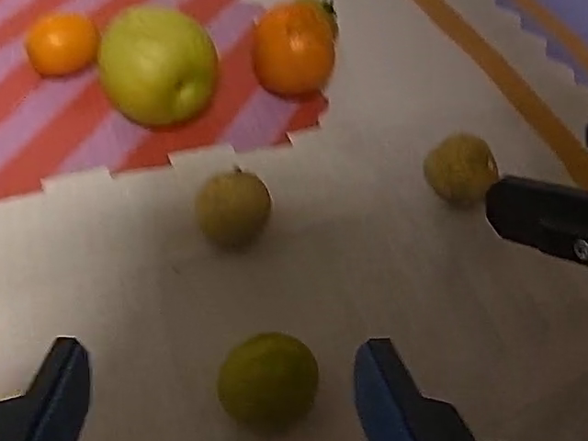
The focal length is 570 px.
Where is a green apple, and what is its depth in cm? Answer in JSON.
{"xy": [159, 60], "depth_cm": 20.9}
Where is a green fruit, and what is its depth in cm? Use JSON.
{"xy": [271, 375], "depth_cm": 14.6}
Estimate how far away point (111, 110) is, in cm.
24.4
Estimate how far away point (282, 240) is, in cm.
20.2
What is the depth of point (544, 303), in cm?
18.5
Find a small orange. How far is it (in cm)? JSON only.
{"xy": [62, 43], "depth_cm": 24.3}
